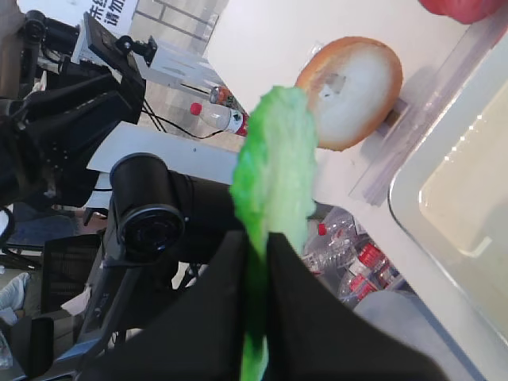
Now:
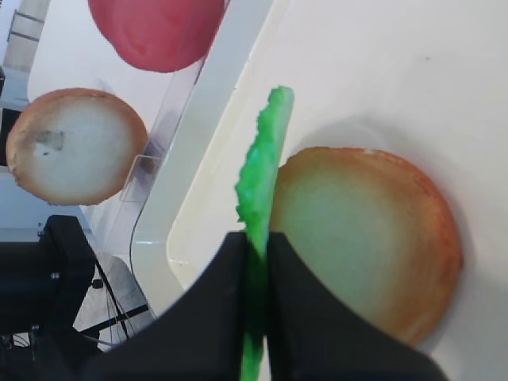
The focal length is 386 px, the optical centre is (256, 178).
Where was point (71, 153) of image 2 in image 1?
[343, 98]
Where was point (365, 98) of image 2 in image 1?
out of view
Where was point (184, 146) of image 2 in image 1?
[467, 98]
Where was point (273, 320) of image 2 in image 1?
on the gripper
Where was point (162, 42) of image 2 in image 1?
out of view
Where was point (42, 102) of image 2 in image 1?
[339, 46]
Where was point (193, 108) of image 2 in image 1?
[491, 60]
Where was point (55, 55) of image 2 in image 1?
[247, 21]
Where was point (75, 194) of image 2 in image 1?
[330, 138]
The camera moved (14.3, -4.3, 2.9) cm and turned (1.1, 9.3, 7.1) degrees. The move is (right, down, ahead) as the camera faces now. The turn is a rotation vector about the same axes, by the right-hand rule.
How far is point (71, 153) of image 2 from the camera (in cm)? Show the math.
Same point in image 1: (343, 98)
Lens distortion: small
Corrected for the turn = (343, 98) rotated by (-1.1, -9.3, -7.1) degrees = (269, 101)
Disparity in x = 269 − 71 = 198 px
Pixels from centre = 269 − 256 = 13 px
Depth = (focal length × move right − pixels from centre × move ahead) ÷ disparity = (386 × 14.3 − 13 × 2.9) ÷ 198 = (5519.8 − 37.7) ÷ 198 = 5482.1 ÷ 198 = 27.7 cm
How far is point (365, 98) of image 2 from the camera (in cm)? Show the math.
Same point in image 1: out of view, so can't triangulate
Depth by eye ≈ 18.6 cm
